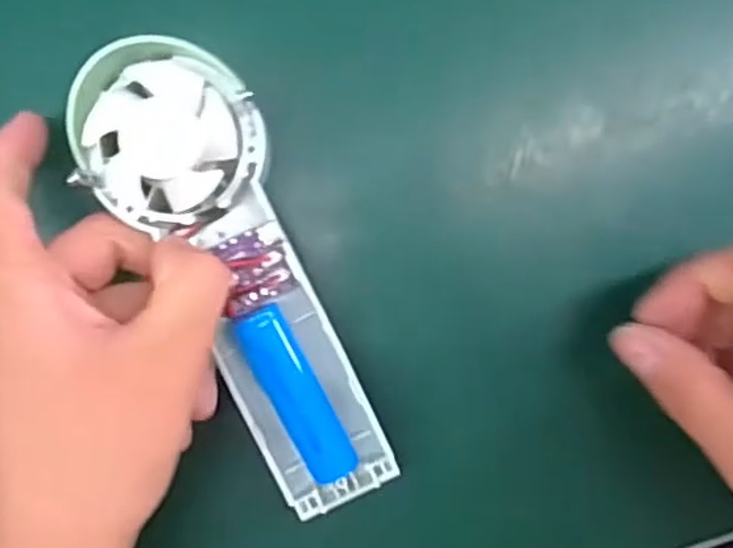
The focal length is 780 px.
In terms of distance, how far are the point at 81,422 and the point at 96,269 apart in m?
0.062

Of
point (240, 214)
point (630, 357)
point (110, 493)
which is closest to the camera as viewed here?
point (110, 493)

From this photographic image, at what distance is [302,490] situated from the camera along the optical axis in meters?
0.283

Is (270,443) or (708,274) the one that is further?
(270,443)

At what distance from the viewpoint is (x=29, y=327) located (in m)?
0.230

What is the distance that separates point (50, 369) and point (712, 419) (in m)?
0.204

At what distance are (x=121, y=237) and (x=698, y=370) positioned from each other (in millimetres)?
198

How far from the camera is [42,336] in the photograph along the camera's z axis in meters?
0.230

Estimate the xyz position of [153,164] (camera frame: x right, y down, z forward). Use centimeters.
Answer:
(-7.1, -3.7, 25.9)

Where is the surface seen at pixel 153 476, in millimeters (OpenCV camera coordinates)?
(-66, 62, 239)

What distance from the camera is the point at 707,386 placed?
0.245m

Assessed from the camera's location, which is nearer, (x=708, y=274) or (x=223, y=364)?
(x=708, y=274)

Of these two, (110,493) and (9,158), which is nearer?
(110,493)

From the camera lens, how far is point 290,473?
28.4 centimetres

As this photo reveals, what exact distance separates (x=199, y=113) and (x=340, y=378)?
0.105 m

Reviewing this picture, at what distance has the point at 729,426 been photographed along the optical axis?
0.242 m

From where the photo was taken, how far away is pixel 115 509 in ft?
0.761

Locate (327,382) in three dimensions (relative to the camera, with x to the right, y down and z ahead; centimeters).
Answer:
(-1.4, 3.9, 28.2)

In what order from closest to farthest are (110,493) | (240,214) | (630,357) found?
(110,493) < (630,357) < (240,214)

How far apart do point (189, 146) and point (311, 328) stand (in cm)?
7.6

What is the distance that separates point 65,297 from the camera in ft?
0.786

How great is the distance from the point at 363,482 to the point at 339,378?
3.9 cm

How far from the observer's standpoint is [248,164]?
0.893ft
